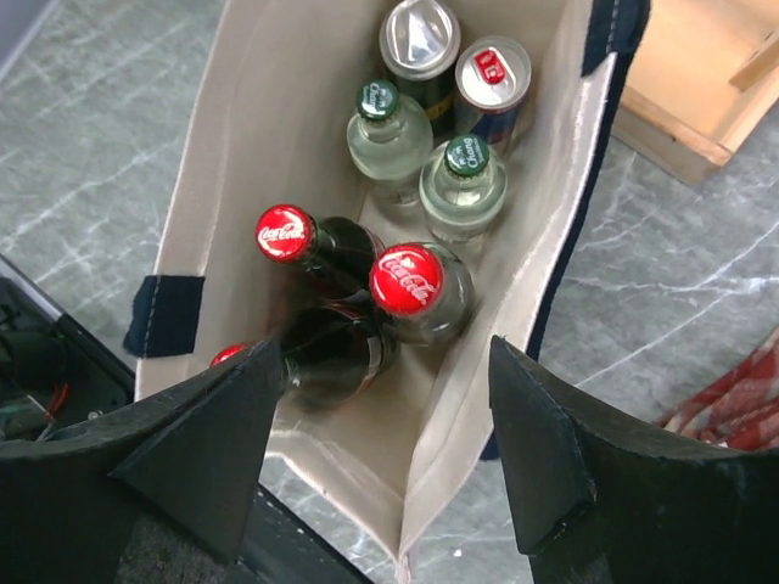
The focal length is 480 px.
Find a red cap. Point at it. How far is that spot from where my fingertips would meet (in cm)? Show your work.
Where the fingertips would meet: at (381, 349), depth ≈ 14.9 cm
Red cap: at (407, 274), depth ≈ 17.2 cm
Ahead = object depth - fingertip depth = 17.2 - 14.9 = 2.3 cm
Right of the fingertips ≈ 0.8 cm
Down from the fingertips ≈ -2.4 cm
Distance = √(ahead² + right² + down²) = √(2.3² + 0.8² + (-2.4)²) = 3.4 cm
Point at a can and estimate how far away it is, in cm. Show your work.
Position in the image: (420, 55)
Edges: (385, 64), (454, 69)
Apparent size = √((454 - 385)² + (69 - 64)²) = 69 px
Actual size ≈ 4.7 cm
Distance = focal length × actual size / apparent size = 480 × 4.7 / 69 = 32.7 cm
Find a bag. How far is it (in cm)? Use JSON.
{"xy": [393, 455], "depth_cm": 27.8}
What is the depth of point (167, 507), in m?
0.078
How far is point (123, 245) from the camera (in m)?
0.492
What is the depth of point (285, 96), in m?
0.278
